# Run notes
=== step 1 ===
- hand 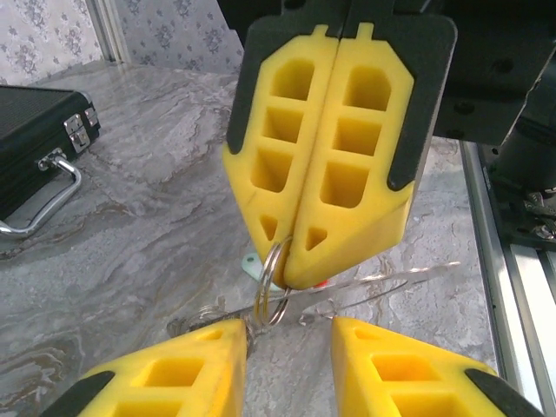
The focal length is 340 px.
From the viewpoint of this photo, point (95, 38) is 73.7 centimetres away.
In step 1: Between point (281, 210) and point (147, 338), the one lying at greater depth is point (147, 338).
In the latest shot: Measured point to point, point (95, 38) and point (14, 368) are 73.8 centimetres apart.
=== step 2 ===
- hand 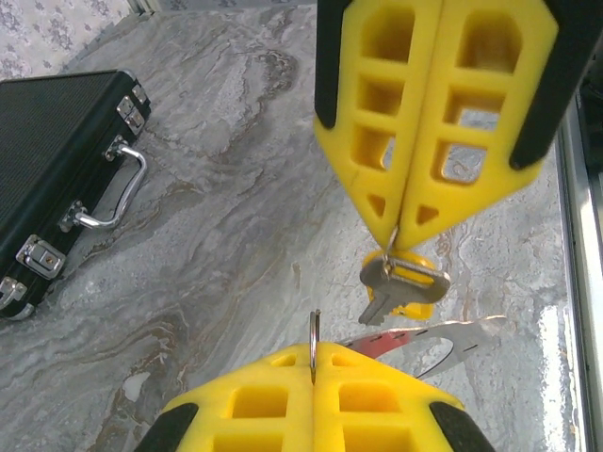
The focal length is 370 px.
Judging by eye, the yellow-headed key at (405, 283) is 9.9 centimetres from the camera.
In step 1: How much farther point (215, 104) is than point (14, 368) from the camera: 31.3 centimetres.
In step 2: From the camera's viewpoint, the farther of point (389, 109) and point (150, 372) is point (150, 372).
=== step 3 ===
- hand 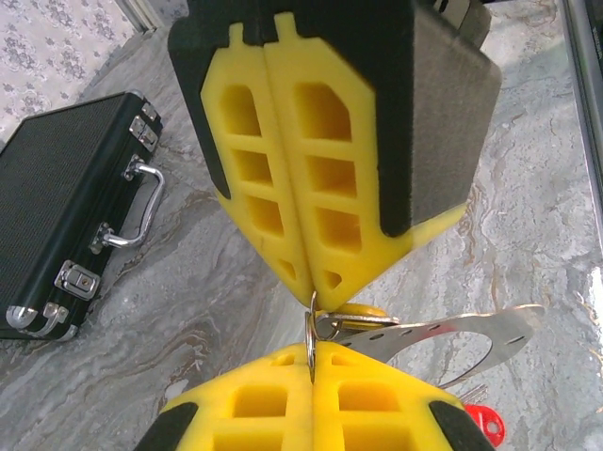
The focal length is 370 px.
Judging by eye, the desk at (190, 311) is 32.6 centimetres from the camera.
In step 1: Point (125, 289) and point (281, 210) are 23.4 centimetres apart.
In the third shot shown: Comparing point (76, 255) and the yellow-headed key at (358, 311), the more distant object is point (76, 255).
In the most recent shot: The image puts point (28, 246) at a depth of 34.6 centimetres.
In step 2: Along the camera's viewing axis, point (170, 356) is 28.5 centimetres out.
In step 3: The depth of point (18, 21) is 57.5 centimetres.
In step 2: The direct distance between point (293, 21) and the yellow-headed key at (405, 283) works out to 56.7 centimetres.
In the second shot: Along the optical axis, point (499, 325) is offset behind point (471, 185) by 16.7 centimetres.
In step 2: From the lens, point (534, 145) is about 6.9 centimetres away.
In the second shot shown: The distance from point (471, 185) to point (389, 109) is 2.7 centimetres.
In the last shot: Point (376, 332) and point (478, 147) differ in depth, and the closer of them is point (478, 147).
